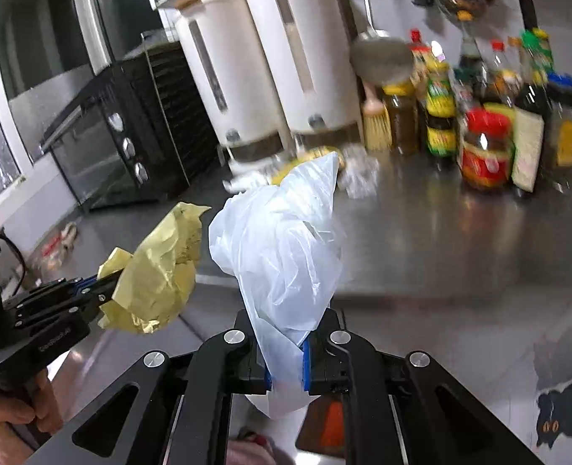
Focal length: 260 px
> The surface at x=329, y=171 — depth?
3.8 inches
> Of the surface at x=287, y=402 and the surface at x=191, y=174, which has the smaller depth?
the surface at x=287, y=402
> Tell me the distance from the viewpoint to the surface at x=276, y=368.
3.2 inches
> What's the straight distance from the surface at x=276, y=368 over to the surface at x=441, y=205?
13.2 inches
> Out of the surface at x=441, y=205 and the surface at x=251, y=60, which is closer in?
the surface at x=441, y=205
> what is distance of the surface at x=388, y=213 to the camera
13.2 inches
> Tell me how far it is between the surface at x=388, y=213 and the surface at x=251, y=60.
15.0 inches
